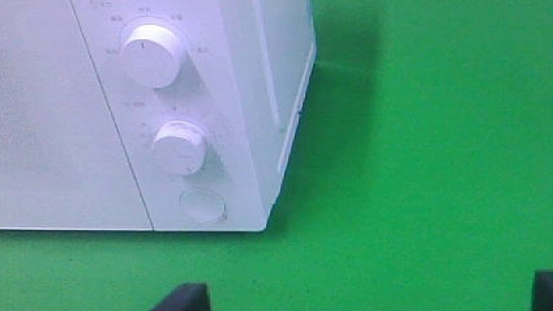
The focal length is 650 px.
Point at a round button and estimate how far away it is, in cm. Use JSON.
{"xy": [201, 204], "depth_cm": 49.9}
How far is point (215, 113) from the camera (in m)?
0.45
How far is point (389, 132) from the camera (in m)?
0.63
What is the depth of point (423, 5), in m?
0.83
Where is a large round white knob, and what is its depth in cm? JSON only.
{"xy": [178, 141], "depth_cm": 44.3}
